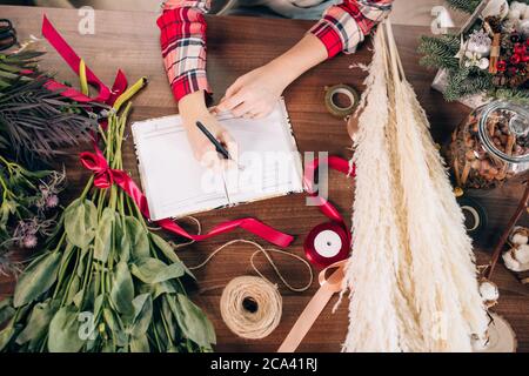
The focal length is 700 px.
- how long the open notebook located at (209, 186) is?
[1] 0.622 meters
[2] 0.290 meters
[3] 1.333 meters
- 2
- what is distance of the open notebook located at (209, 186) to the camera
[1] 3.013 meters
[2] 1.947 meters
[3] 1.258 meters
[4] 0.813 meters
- 3
